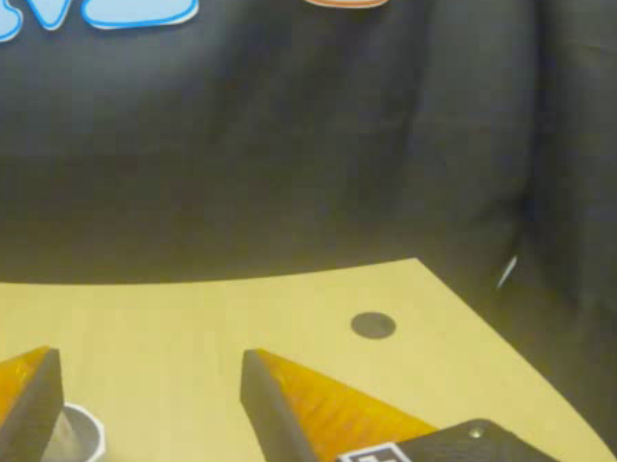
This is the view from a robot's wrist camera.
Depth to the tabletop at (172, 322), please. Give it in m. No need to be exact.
0.47 metres

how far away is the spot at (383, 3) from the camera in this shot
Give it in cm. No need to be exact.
54 centimetres

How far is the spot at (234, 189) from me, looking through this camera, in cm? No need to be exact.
58 centimetres

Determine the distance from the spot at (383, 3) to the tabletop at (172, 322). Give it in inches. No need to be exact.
21 inches

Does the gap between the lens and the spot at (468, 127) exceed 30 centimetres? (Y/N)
Y

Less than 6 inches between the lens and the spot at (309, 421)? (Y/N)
Y

